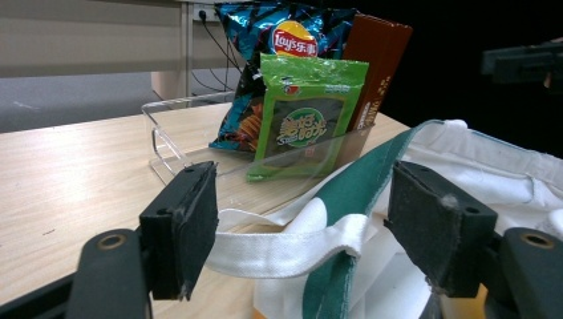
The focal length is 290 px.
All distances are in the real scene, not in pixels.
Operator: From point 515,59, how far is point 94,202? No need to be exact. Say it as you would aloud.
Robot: Four hundred thirty-two millimetres
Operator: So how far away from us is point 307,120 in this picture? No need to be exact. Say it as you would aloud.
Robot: Three hundred nineteen millimetres
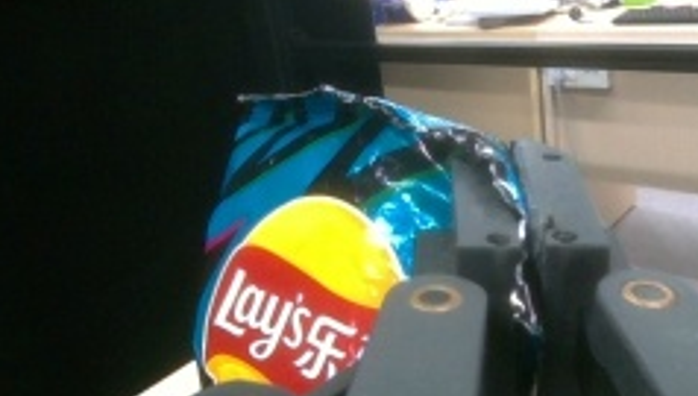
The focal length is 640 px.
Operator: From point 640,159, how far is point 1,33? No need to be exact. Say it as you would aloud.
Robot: One thousand four hundred fourteen millimetres
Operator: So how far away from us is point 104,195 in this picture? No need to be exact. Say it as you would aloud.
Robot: One thousand three hundred ninety millimetres
